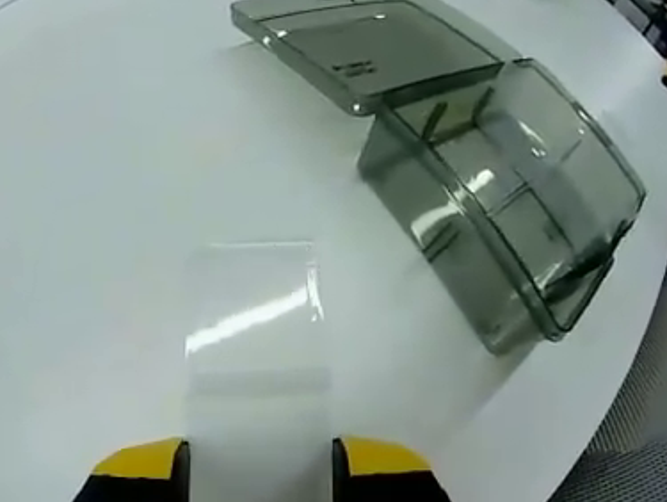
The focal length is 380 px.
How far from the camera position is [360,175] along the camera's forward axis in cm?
17.8

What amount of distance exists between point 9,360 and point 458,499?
19.3cm

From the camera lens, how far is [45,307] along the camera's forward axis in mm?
117

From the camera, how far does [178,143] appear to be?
16.5 centimetres

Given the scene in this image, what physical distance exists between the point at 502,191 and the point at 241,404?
6.91 inches

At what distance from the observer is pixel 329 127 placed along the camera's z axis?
18.9 cm

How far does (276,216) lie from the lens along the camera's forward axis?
0.520 ft

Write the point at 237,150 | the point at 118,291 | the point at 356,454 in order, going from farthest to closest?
the point at 237,150
the point at 118,291
the point at 356,454

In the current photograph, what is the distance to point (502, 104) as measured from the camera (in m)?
0.22

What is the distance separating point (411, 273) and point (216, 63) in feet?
0.53

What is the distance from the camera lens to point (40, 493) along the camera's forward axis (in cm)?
8.5

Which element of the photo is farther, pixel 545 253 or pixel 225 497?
pixel 545 253

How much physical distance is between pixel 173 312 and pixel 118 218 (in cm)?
5.1

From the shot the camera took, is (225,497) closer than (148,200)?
Yes

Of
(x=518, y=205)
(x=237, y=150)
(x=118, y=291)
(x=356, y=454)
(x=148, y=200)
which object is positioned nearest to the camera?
(x=356, y=454)

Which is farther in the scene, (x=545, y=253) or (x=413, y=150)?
(x=545, y=253)

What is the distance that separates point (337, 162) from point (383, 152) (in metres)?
0.03

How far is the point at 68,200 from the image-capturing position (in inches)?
5.47

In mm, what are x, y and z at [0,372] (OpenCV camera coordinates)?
(-130, 48, 99)

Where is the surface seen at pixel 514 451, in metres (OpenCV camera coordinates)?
(0.087, 0.086, 0.138)

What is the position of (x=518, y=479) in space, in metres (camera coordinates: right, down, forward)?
(0.091, 0.099, 0.132)

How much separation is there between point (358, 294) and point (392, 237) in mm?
33

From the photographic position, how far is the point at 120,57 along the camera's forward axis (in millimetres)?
187
